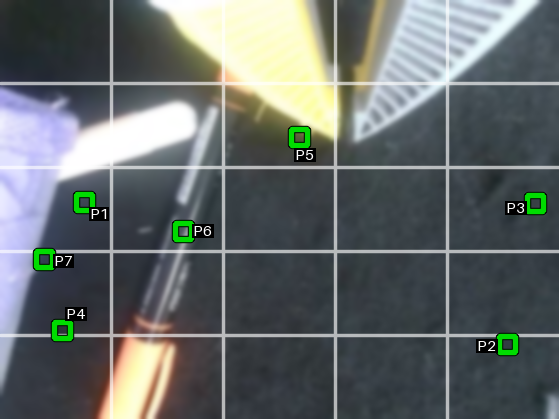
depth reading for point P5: 138 millimeters.
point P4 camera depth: 150 millimeters.
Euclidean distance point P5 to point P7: 88 millimeters.
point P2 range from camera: 141 millimeters.
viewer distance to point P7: 148 millimeters.
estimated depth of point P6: 137 millimeters.
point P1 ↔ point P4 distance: 41 millimeters.
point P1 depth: 146 millimeters.
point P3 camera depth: 137 millimeters.
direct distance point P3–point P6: 106 millimeters.
